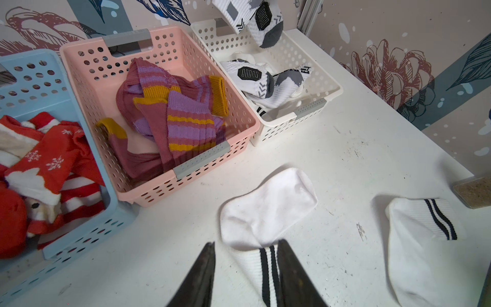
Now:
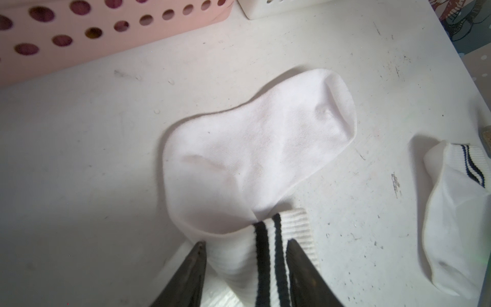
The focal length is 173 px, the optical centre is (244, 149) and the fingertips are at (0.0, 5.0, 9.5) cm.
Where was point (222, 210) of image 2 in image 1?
[246, 243]
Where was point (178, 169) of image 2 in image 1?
[226, 223]
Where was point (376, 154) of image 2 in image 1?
[342, 211]
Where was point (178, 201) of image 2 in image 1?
[227, 238]
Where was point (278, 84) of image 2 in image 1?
[270, 178]
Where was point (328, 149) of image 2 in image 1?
[302, 210]
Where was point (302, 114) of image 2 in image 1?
[286, 191]
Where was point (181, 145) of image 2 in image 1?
[227, 212]
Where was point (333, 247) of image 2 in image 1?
[312, 270]
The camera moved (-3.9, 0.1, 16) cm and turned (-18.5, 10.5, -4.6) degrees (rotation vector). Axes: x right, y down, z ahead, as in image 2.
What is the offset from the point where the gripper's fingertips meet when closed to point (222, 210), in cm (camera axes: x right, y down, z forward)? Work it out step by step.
Match in image 1: (246, 243)
Lens distortion: small, but non-square pixels can throw off triangulation
Depth ≈ 11.1 cm
Right of the camera ≈ -1.4 cm
Down from the camera ≈ 3.7 cm
Offset = (right, down, depth) − fingertips = (-1.4, 3.7, 11.1) − (0.0, 5.0, 9.5) = (-1.4, -1.3, 1.6) cm
Between the fingers? no
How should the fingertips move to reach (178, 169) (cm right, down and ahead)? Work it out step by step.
Match in image 1: (226, 223)
Lens distortion: small
Without the rotation = (226, 223) rotated by (18.5, -10.5, 4.6) degrees = (192, 162)
Disparity in x = 192 − 178 = 14 px
Pixels from centre = 192 − 244 = -52 px
Depth = (focal length × move right − pixels from centre × move ahead) ÷ disparity = (173 × (-3.9) − (-52) × 16) ÷ 14 = (-674.7 − (-832)) ÷ 14 = 157.3 ÷ 14 = 11.2 cm
Right of the camera = (x − centre x) × depth ÷ focal length = (178 − 244) × 11.2 ÷ 173 = -4.3 cm
Down from the camera = (y − centre y) × depth ÷ focal length = (169 − 149) × 11.2 ÷ 173 = 1.3 cm
Offset = (right, down, depth) − fingertips = (-4.3, 1.3, 11.2) − (0.0, 5.0, 9.5) = (-4.3, -3.7, 1.7) cm
Between the fingers? no
